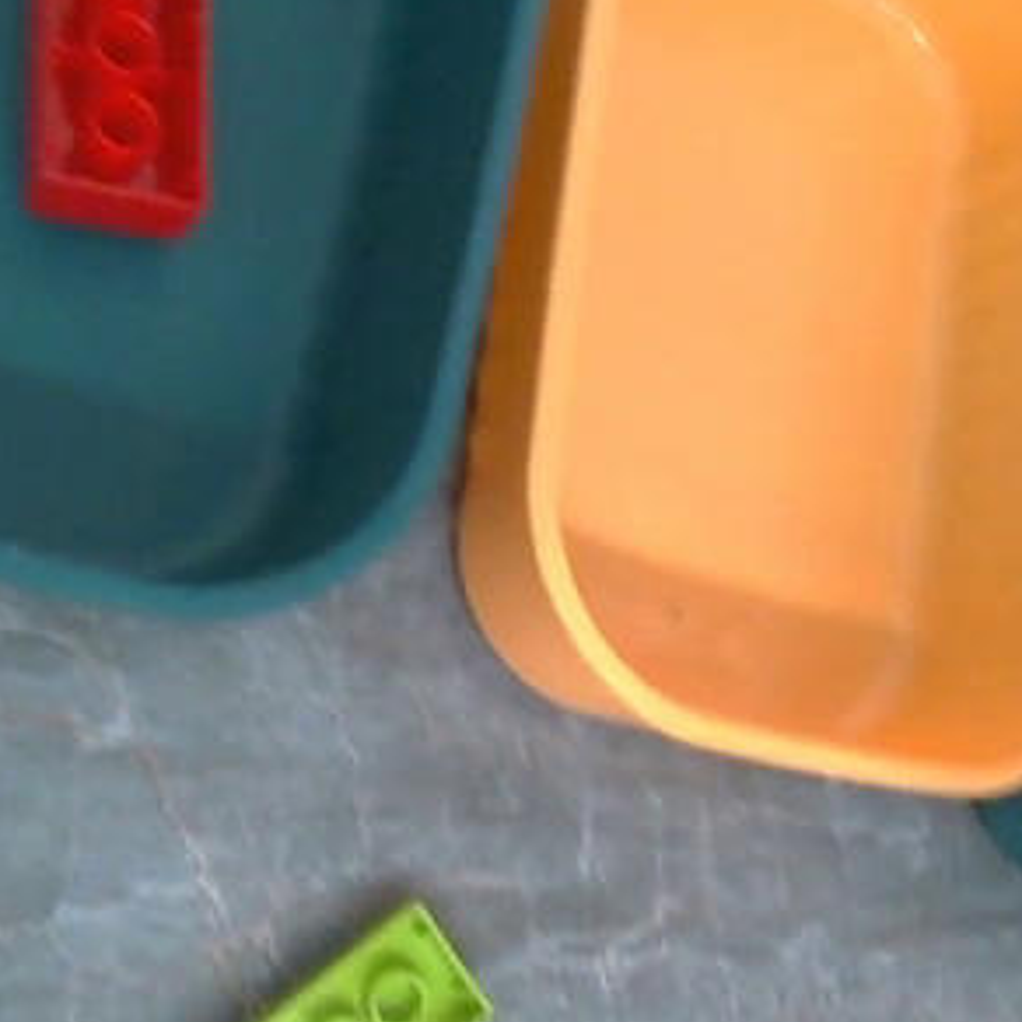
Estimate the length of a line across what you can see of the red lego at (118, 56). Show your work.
Actual size: about 3.4 cm
Edge pixels: (33, 56), (208, 56)
Size in the image = 208 - 33 = 175 px
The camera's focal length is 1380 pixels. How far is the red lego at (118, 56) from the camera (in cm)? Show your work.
Distance = focal length * actual size / size in the image = 1380 * 3.4 / 175 = 26.8 cm
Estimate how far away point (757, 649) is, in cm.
36.2
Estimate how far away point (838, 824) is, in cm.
37.6
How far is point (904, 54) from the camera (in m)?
0.397
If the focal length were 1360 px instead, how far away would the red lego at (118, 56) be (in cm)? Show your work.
Distance = focal length * actual size / size in the image = 1360 * 3.4 / 175 = 26.4 cm
